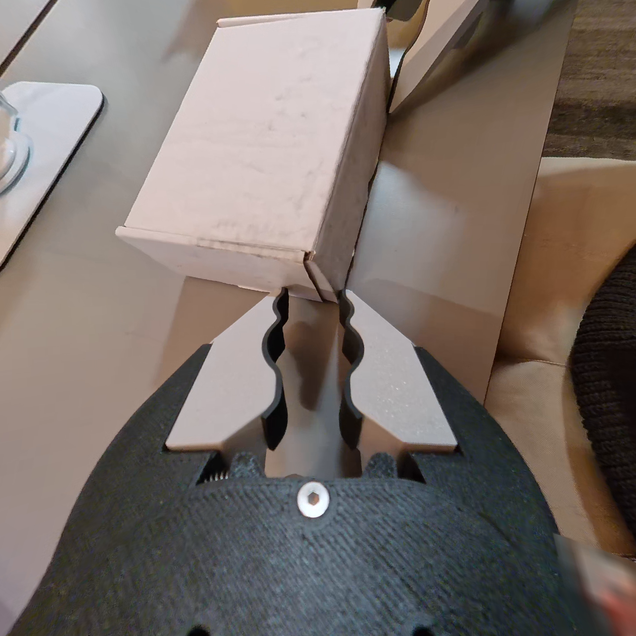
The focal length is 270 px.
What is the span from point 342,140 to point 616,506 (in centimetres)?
27.0

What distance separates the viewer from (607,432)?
0.161m

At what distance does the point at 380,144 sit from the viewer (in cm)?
18.2

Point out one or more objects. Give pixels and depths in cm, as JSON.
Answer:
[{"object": "grey mat", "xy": [58, 113], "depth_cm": 27.1}, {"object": "grey table", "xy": [86, 309], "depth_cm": 20.0}, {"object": "closed white mailer box", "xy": [261, 137], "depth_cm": 13.4}]

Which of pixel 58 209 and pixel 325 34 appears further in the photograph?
pixel 58 209

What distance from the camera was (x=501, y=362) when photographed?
8.72 inches

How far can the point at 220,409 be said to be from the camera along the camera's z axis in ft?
0.235

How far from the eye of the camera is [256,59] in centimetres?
15.1

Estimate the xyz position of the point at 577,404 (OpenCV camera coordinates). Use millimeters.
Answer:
(177, 59, 182)

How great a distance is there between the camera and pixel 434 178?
0.170 m

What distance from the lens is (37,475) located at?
0.170 metres

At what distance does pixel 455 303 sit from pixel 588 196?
0.195m

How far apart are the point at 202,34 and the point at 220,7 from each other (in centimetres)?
3.8

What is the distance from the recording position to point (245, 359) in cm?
8.8

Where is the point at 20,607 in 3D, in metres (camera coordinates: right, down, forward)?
(-0.167, 0.163, 0.150)

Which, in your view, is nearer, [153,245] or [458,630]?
[458,630]

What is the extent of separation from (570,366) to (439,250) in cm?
13.6

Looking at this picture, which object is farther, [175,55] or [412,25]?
[175,55]
